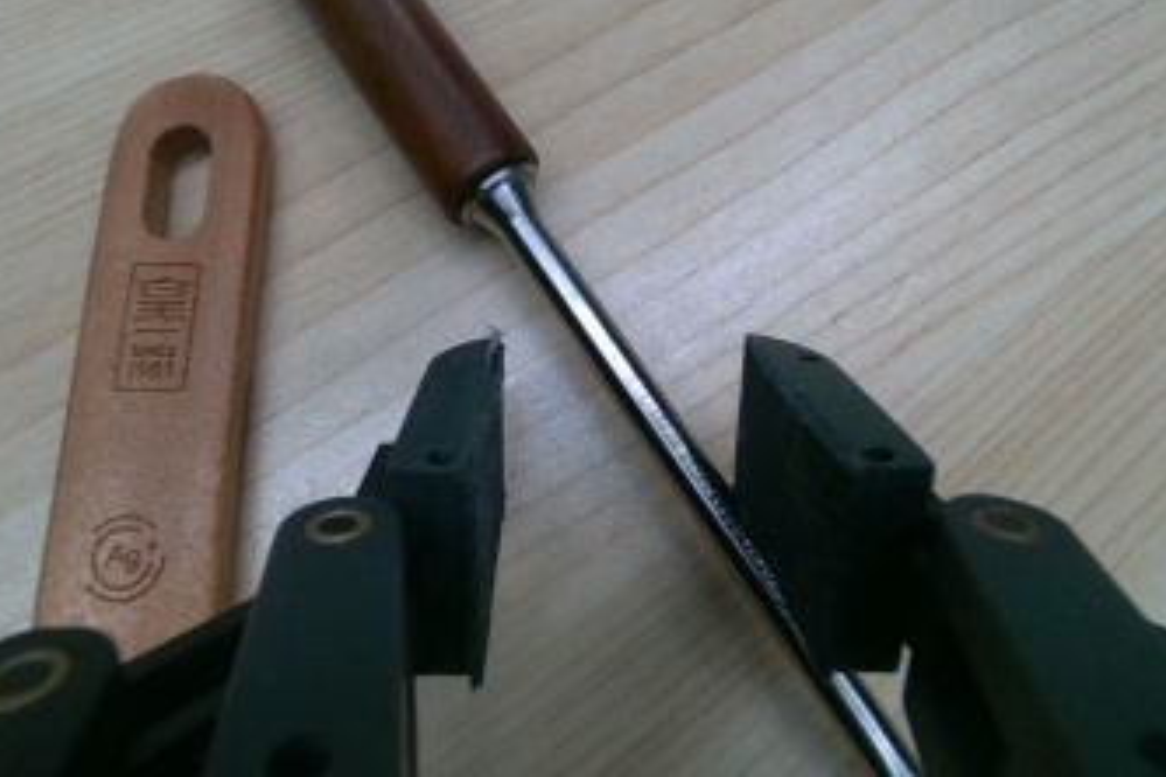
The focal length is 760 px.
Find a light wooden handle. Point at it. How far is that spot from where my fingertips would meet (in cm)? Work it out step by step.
Where the fingertips would meet: pixel (608, 407), depth ≈ 11.4 cm
Light wooden handle: pixel (138, 554), depth ≈ 10.5 cm
Forward = object depth − fingertip depth = 10.5 − 11.4 = -0.9 cm
Right of the fingertips ≈ -6.6 cm
Down from the fingertips ≈ 2.0 cm
Distance = √(forward² + right² + down²) = √((-0.9)² + (-6.6)² + 2.0²) = 7.0 cm
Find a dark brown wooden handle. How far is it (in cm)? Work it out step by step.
Position in the image: (456, 138)
Opposite edges: (355, 82), (437, 22)
Size in pixels = √((437 − 355)² + (82 − 22)²) = 102 px
Physical size ≈ 1.6 cm
Distance = focal length × physical size / size in pixels = 760 × 1.6 / 102 = 11.9 cm
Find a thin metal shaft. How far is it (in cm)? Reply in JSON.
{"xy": [498, 208], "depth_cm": 11.5}
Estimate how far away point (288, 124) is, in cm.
13.3
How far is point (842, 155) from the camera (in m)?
0.133
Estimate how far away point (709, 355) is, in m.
0.124
